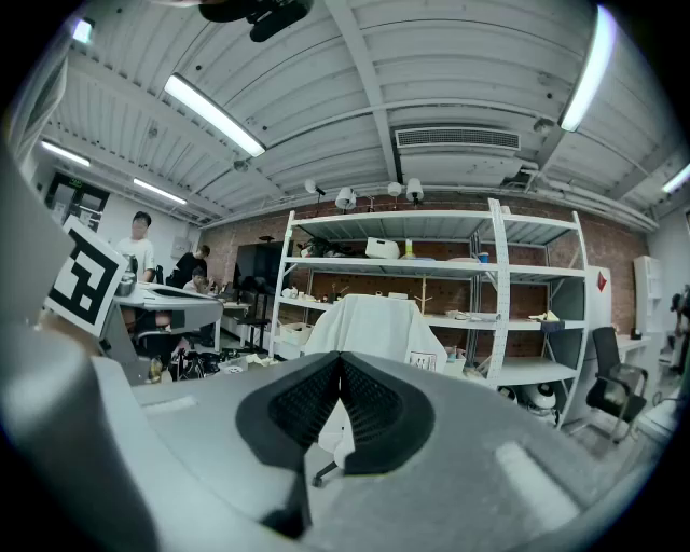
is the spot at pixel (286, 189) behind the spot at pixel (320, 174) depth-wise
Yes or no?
Yes.
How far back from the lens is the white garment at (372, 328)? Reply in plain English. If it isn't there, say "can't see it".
0.53 meters from the camera.
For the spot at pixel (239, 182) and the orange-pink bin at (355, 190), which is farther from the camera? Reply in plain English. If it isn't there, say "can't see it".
can't see it
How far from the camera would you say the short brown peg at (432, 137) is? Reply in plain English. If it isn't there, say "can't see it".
can't see it
